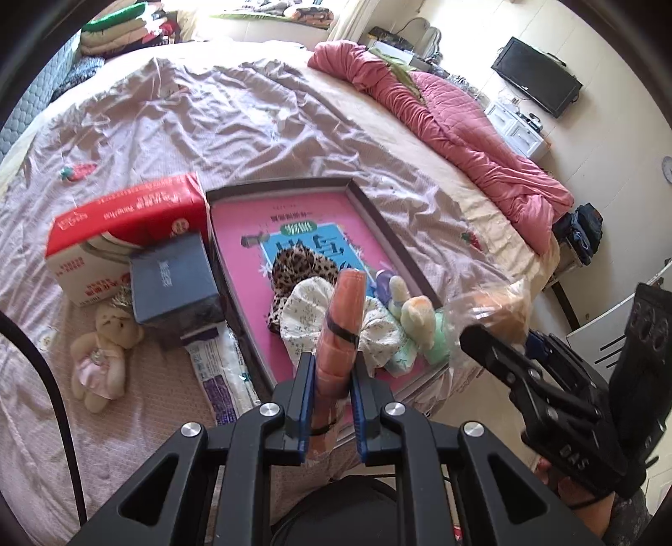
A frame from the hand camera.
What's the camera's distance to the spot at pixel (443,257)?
Its depth is about 39.6 cm.
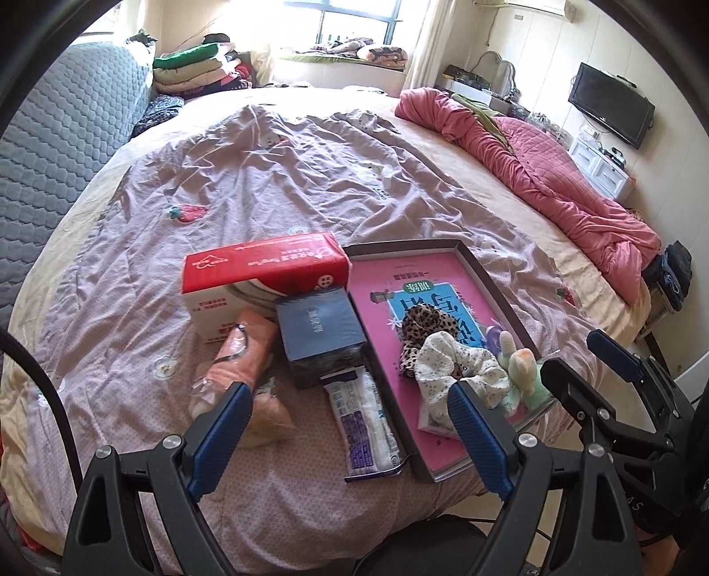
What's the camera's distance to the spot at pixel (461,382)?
Its depth is about 10.7 cm.
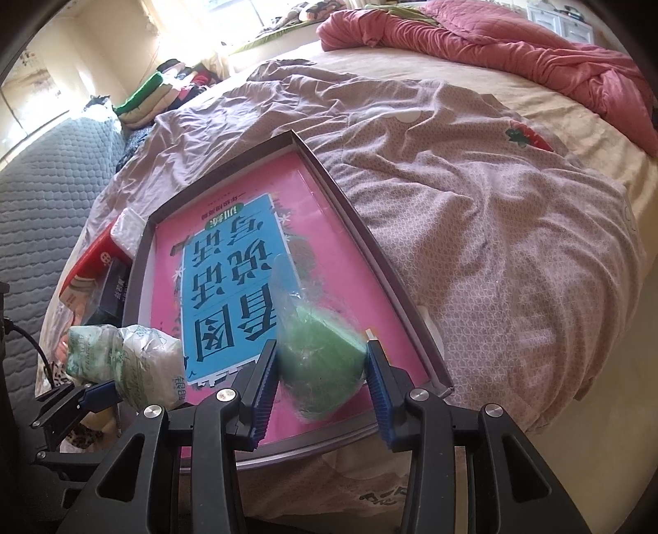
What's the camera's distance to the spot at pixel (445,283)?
Its depth is about 14.8 cm.
